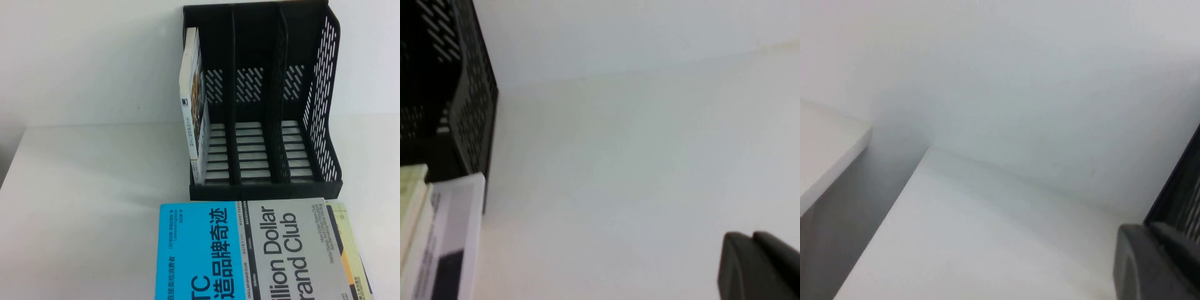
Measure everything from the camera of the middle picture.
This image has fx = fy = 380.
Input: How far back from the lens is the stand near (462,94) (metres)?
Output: 0.385 m
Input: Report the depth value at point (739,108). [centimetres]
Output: 49.7 cm
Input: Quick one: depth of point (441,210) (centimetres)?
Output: 31.7 cm
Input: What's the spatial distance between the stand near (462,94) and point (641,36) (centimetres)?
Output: 31.5 cm
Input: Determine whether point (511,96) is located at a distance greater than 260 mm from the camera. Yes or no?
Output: yes
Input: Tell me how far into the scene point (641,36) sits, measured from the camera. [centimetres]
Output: 59.0 cm
